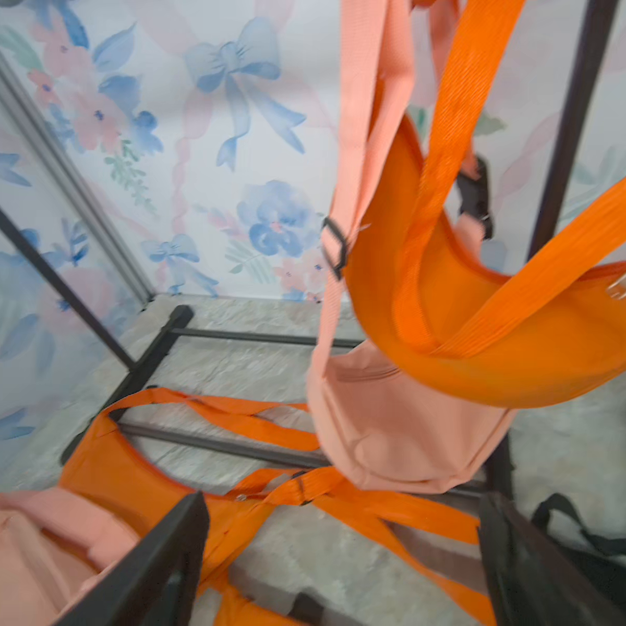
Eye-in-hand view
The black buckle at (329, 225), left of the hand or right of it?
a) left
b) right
a
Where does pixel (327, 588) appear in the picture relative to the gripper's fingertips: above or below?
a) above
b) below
b
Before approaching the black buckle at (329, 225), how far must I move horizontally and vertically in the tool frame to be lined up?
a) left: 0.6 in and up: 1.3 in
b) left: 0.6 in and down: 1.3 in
a
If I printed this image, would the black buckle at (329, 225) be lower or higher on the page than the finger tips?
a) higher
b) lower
a
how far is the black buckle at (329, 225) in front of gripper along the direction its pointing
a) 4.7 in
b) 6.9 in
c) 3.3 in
b
